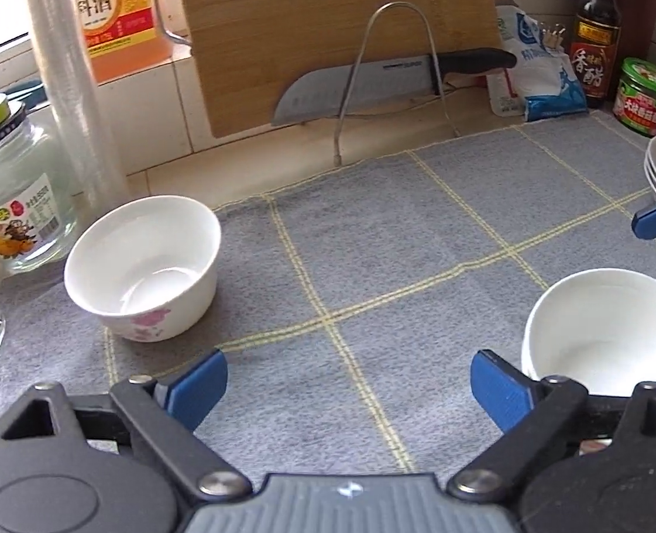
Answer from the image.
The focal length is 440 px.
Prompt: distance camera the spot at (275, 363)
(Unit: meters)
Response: 0.259 m

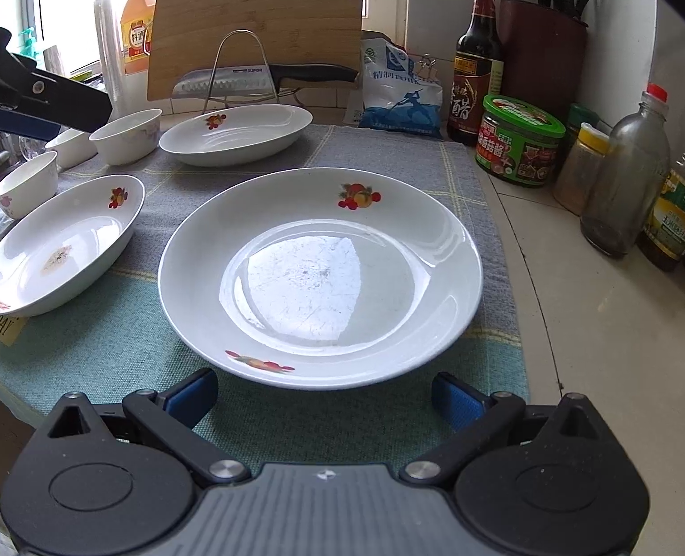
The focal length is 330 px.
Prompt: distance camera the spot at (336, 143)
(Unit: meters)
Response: 0.370 m

